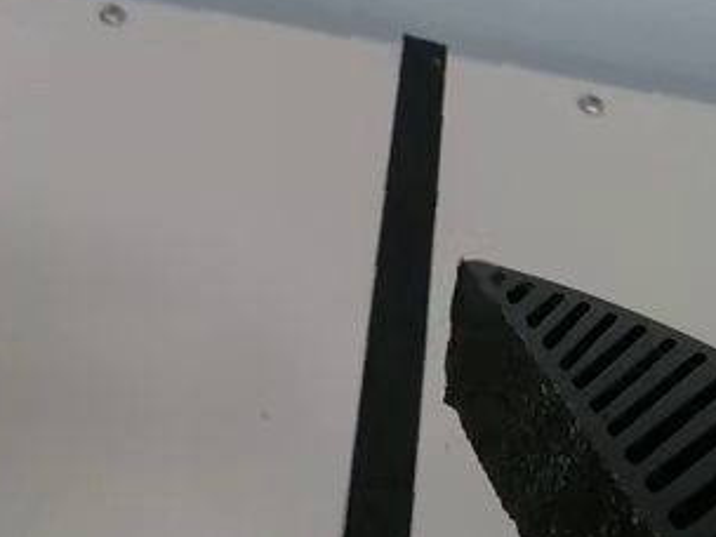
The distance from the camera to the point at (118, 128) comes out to 43.2 cm.
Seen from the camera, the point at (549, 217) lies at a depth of 44.8 cm.
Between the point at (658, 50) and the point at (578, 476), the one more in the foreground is the point at (578, 476).
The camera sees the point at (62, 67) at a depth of 45.2 cm.
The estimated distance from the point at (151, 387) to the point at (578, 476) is 27.8 cm.
